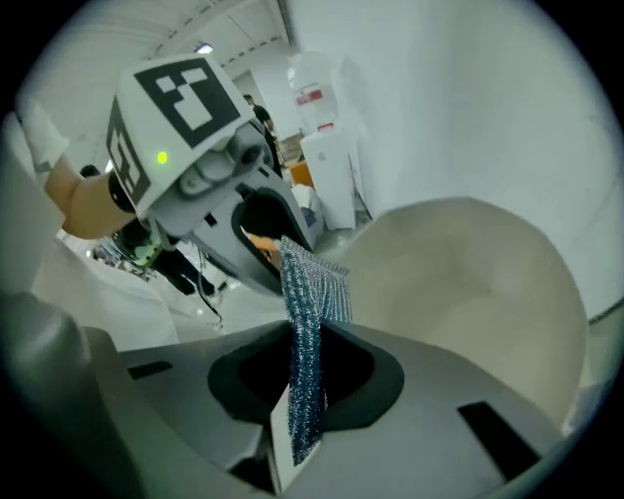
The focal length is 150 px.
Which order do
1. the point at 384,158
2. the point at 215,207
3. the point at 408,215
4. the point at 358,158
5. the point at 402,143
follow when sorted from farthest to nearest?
the point at 358,158
the point at 384,158
the point at 402,143
the point at 408,215
the point at 215,207

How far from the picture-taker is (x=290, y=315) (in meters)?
0.092

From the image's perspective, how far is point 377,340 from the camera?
0.217 ft

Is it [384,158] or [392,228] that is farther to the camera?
[384,158]

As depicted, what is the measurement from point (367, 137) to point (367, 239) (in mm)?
884

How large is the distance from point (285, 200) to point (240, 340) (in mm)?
124

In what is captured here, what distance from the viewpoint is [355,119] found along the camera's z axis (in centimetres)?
75.4

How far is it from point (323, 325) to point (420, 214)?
0.183 metres

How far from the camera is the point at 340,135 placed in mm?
794

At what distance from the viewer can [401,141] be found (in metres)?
0.419

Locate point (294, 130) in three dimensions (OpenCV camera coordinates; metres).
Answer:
(-0.380, -2.637, 2.790)

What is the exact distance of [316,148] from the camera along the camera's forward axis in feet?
2.834

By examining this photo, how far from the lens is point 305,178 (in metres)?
1.559

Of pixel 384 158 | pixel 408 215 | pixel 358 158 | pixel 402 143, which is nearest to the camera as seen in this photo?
pixel 408 215

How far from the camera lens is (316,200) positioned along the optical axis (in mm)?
1165

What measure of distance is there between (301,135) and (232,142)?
3668 millimetres

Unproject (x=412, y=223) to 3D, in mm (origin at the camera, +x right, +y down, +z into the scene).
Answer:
(133, -34, 175)

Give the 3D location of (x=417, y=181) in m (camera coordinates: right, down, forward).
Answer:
(0.358, -0.232, 0.421)

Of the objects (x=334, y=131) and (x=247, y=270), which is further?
(x=334, y=131)

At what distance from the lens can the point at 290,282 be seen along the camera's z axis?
10.2 cm

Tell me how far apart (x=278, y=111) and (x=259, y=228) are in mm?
3777

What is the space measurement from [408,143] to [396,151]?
109 millimetres

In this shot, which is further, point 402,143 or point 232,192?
point 402,143
